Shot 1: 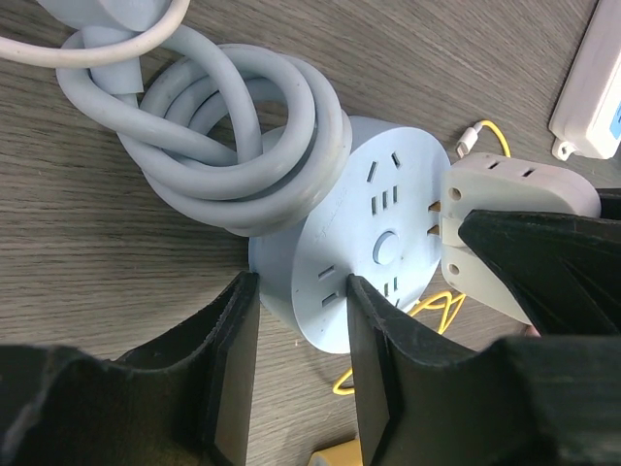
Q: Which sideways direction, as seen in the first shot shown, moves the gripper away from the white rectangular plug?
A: left
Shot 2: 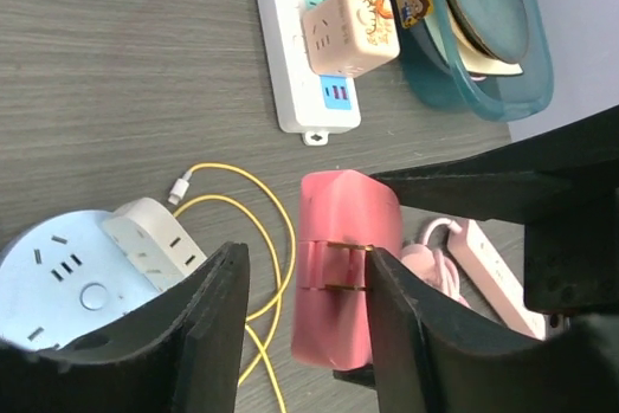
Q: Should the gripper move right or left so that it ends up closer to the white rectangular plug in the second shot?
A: right
